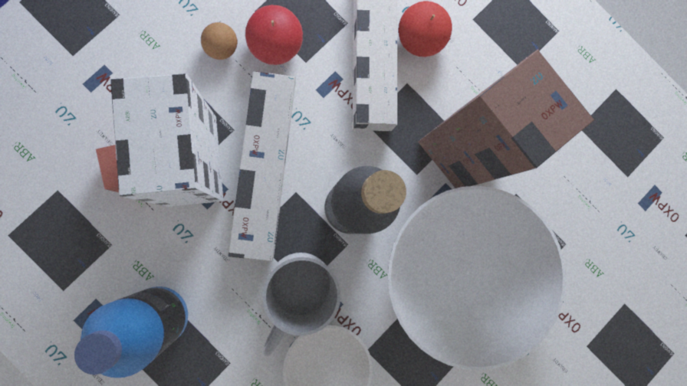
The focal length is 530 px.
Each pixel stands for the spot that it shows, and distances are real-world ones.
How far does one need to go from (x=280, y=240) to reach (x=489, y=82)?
1.009ft

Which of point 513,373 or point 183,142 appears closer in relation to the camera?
point 183,142

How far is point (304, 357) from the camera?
58.1 cm

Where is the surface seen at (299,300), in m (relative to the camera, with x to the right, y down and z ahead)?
(-0.049, 0.119, 0.585)

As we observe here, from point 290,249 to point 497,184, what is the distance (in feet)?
0.824

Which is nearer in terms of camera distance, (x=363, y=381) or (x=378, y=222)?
(x=378, y=222)

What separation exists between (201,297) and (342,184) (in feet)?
0.765

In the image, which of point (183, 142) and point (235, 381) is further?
point (235, 381)

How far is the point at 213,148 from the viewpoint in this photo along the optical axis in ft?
1.806

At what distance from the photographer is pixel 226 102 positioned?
599 millimetres

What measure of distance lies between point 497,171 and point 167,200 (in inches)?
12.11

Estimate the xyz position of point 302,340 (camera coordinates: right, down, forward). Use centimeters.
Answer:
(-4.4, 15.8, 56.9)

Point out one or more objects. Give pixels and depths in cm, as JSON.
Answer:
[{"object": "ball", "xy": [218, 40], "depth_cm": 56.4}, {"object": "box", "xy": [165, 141], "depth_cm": 42.7}, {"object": "bowl", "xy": [476, 278], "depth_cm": 60.5}]

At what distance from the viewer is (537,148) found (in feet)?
1.353

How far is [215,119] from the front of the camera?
0.587 metres

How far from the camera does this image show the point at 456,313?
59.8 cm

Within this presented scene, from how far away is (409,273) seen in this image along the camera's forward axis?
0.590 metres

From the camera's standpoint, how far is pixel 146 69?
593 mm
